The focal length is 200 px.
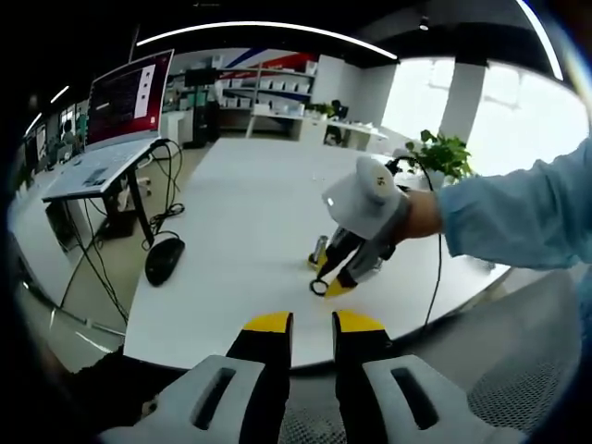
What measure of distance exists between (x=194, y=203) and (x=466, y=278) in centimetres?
79.6

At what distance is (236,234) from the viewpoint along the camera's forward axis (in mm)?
410

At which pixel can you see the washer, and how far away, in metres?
(319,287), 0.337 metres

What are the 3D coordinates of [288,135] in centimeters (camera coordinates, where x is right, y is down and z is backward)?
(-47.1, -228.0, -459.5)

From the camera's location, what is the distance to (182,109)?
3376mm

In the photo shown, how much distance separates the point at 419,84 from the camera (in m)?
2.822

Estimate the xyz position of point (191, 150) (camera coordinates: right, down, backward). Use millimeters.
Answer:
(-2471, -1614, -3467)

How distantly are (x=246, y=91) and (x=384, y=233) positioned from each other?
19.607 feet

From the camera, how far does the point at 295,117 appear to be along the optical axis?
9.448ft

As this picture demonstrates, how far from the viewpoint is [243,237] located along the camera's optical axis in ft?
1.337

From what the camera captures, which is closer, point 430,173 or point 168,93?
point 430,173

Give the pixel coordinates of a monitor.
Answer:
(128,97)

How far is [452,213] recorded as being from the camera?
173 millimetres

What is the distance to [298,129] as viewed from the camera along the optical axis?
10.411 feet

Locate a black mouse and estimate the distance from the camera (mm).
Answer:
(164, 260), 279 mm

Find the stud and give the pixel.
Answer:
(320, 250)

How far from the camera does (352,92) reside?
5069 millimetres

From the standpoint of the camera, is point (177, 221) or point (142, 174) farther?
point (142, 174)

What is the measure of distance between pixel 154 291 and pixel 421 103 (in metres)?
4.560

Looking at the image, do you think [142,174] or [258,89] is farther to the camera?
[258,89]

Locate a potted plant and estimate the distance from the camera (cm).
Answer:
(442, 155), 85.4 cm

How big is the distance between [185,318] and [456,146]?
135.4 centimetres
